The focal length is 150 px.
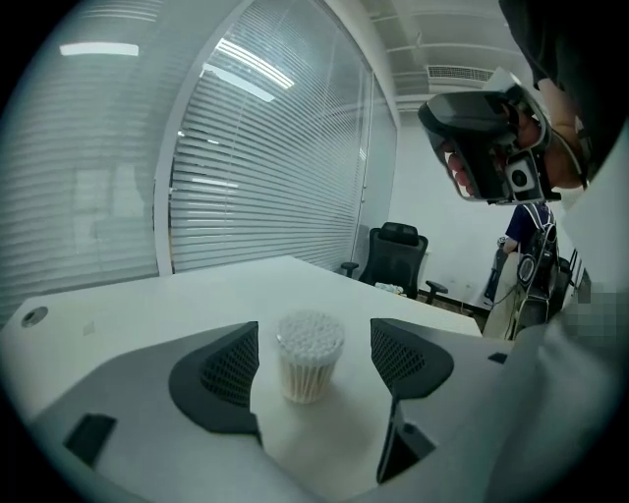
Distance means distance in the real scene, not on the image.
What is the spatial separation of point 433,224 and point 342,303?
81.26 inches

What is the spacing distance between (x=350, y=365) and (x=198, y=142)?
1.770 ft

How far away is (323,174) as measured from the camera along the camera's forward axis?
0.679 m

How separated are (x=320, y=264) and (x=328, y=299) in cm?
53.7

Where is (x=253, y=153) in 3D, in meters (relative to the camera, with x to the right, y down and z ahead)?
(-0.192, -0.300, 0.392)

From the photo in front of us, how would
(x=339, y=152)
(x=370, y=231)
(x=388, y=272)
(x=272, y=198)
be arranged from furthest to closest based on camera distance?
(x=370, y=231)
(x=388, y=272)
(x=339, y=152)
(x=272, y=198)

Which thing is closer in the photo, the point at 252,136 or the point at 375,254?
the point at 252,136

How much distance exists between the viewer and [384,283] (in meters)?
1.122

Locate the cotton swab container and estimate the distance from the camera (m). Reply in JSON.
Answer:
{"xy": [310, 362], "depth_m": 0.084}

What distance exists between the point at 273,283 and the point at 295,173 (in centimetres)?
43.4

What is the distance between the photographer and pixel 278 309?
0.794 ft

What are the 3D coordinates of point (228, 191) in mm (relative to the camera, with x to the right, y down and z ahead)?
(-246, -169, 370)

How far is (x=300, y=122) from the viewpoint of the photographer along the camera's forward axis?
0.485 m

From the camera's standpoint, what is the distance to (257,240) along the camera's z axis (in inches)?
19.16

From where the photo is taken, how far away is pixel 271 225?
0.518 metres

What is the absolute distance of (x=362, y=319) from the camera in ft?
0.777

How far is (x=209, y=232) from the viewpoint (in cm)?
35.6

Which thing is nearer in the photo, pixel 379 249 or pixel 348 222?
pixel 348 222
